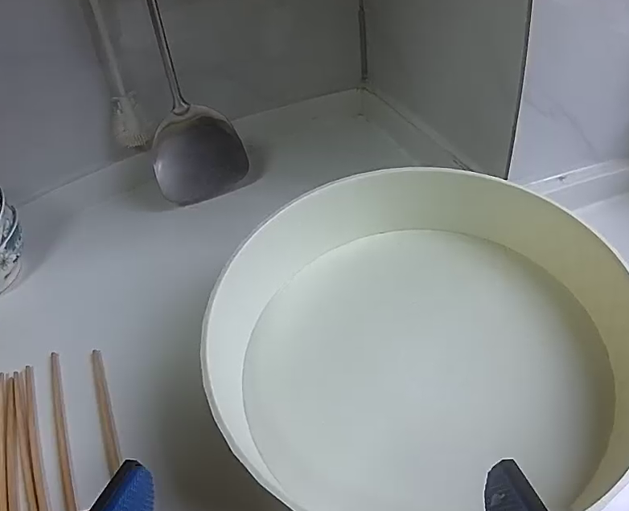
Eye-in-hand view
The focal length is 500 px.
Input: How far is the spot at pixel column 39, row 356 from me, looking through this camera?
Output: 39.6 centimeters
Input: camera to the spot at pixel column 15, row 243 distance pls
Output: 45.4 centimeters
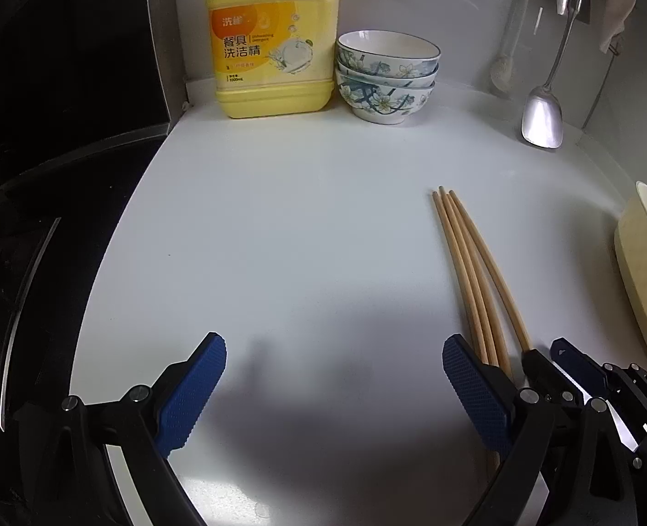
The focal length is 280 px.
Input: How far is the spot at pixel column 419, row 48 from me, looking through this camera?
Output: 24.9 centimeters
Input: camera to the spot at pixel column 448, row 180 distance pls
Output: 24.2 centimeters
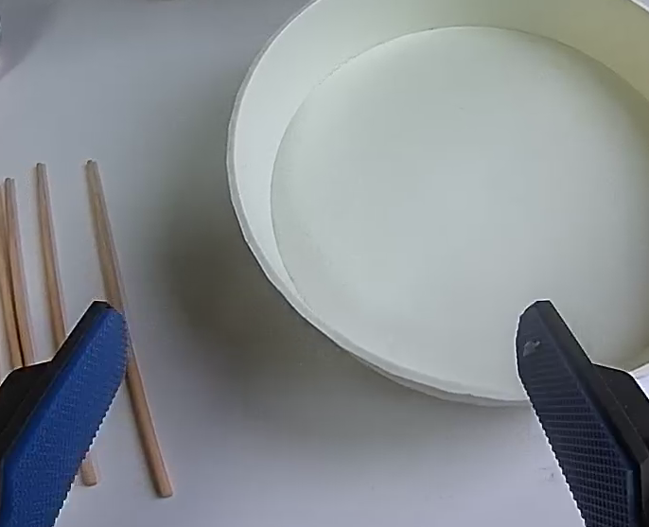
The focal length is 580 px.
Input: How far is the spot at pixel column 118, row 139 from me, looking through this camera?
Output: 40.3 centimeters
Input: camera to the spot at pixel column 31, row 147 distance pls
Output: 41.0 centimeters
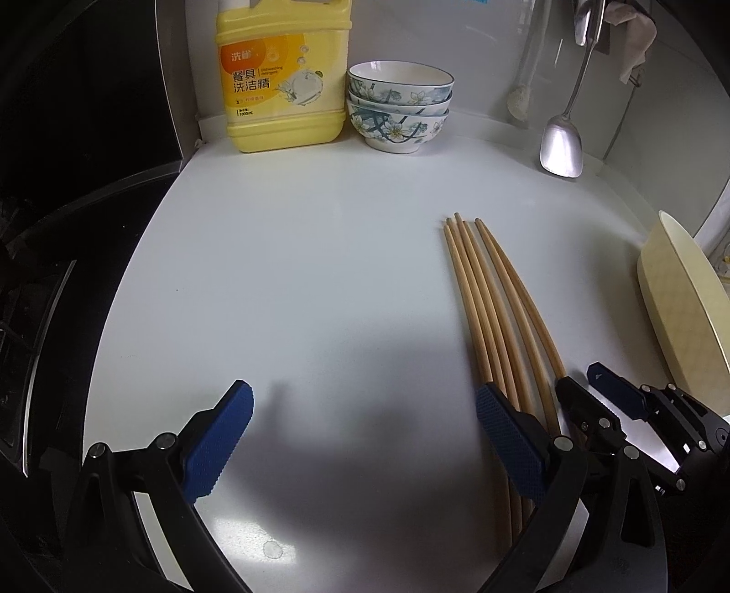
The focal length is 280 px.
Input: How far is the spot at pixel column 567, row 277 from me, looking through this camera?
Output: 20.3 centimeters
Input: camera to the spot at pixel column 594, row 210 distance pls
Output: 29.4 centimeters
